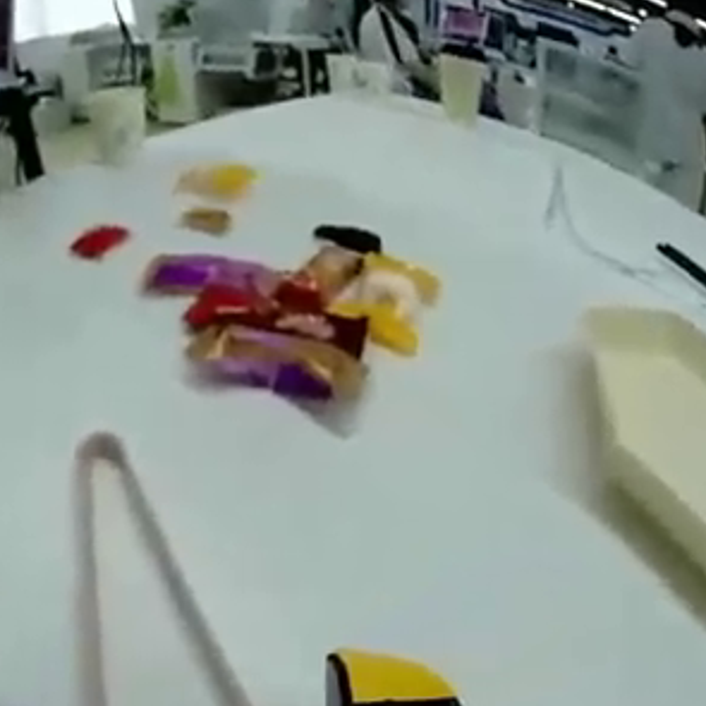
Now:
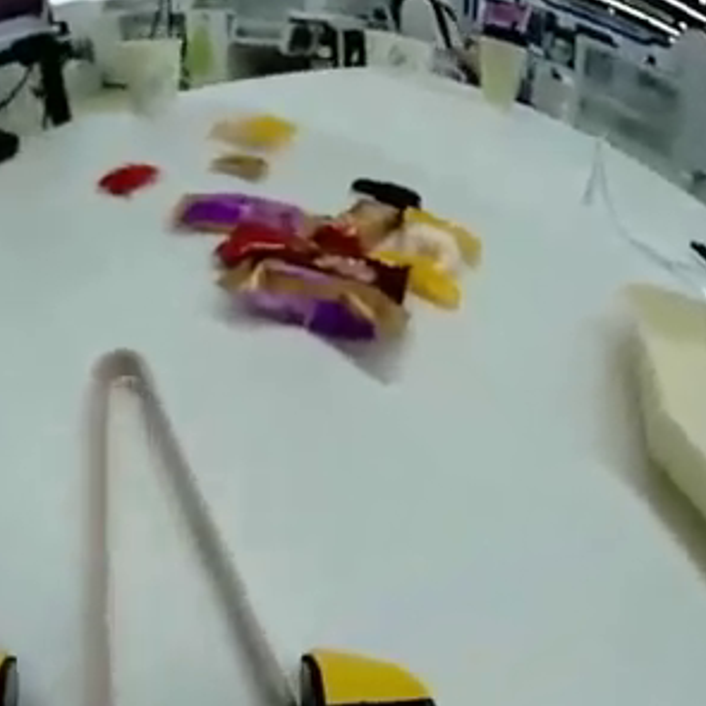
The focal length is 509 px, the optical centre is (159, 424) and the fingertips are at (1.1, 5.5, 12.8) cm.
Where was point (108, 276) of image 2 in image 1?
[84, 347]
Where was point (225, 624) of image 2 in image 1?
[209, 684]
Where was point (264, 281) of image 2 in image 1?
[228, 348]
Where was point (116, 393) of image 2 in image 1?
[98, 475]
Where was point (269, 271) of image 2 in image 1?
[232, 339]
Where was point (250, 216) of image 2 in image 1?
[215, 278]
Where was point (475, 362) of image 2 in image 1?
[433, 406]
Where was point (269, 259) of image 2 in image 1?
[233, 325]
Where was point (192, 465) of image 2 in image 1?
[170, 538]
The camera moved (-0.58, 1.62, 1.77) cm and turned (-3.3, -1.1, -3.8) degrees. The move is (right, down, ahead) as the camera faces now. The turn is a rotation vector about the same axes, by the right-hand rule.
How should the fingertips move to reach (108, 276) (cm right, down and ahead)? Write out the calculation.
Same point in image 1: (84, 347)
Lens distortion: too large to triangulate
Depth by eye ≈ 25.3 cm
Right of the camera ≈ -2.6 cm
Down from the camera ≈ -7.6 cm
From the fingertips = (right, down, depth) - fingertips = (-2.6, -7.6, 25.3) - (1.1, 5.5, 12.8) = (-3.7, -13.1, 12.5) cm
Is that point where the fingertips would close? no
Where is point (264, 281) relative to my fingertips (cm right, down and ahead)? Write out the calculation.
Same point in image 1: (228, 348)
Lens distortion: too large to triangulate
Depth by eye ≈ 21.0 cm
Right of the camera ≈ 4.5 cm
Down from the camera ≈ -6.2 cm
From the fingertips = (right, down, depth) - fingertips = (4.5, -6.2, 21.0) - (1.1, 5.5, 12.8) = (3.4, -11.7, 8.2) cm
Is that point where the fingertips would close? no
